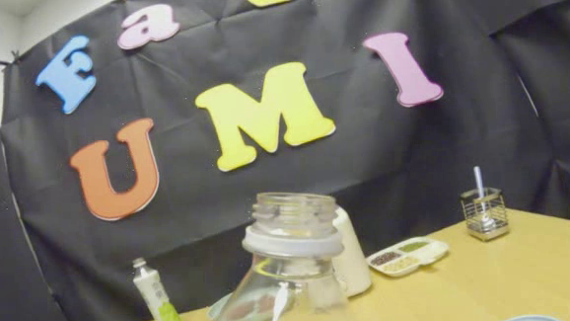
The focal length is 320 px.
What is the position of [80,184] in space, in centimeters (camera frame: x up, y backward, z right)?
(-4.9, -90.7, -68.1)

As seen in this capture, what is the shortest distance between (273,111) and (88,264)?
0.788 metres

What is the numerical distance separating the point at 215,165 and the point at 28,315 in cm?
81.9

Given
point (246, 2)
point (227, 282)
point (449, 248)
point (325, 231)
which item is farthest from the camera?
point (246, 2)

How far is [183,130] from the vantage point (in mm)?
924

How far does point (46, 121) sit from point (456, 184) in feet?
4.677

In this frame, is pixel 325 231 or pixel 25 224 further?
pixel 25 224

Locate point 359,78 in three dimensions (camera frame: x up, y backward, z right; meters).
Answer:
(0.291, -0.910, 0.218)

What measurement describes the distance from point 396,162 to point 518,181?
0.440 m

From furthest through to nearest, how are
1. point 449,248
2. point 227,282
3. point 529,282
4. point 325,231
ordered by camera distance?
point 227,282 → point 449,248 → point 529,282 → point 325,231

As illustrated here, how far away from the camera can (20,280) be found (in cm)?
67.4

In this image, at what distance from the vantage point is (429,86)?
89.3 centimetres

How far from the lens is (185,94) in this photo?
0.956 meters

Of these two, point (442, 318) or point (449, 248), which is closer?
point (442, 318)

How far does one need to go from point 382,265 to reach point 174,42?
1.017m

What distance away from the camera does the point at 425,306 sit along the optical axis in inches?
16.08

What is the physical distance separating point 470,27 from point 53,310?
5.963 ft

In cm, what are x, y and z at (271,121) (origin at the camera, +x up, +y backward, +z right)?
(12.8, -90.9, -3.7)

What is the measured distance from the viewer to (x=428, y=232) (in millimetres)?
824

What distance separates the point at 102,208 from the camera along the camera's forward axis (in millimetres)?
871

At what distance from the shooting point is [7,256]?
26.76 inches

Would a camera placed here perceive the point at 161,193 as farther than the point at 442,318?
Yes

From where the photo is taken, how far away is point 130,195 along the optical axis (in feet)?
2.889
